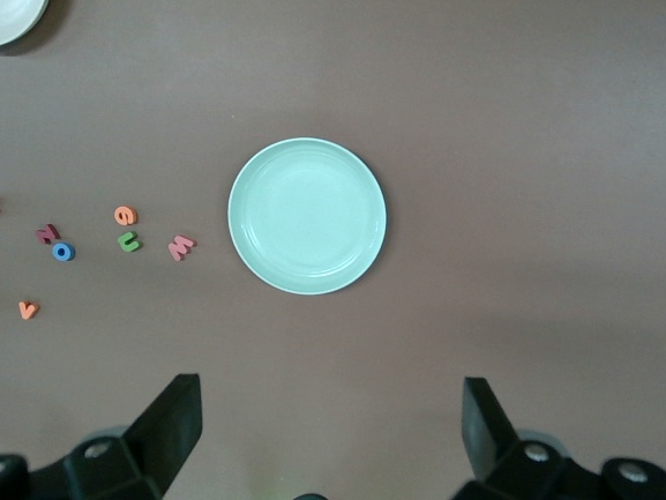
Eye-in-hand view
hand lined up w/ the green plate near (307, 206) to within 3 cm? nope
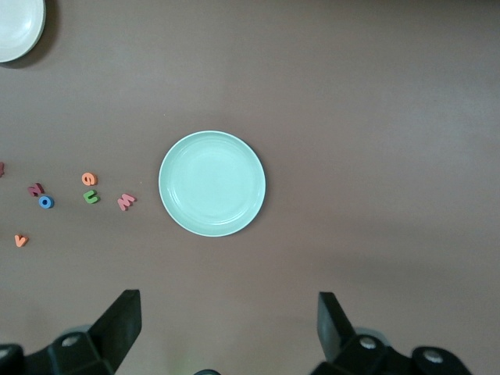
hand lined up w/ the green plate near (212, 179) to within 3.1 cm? nope
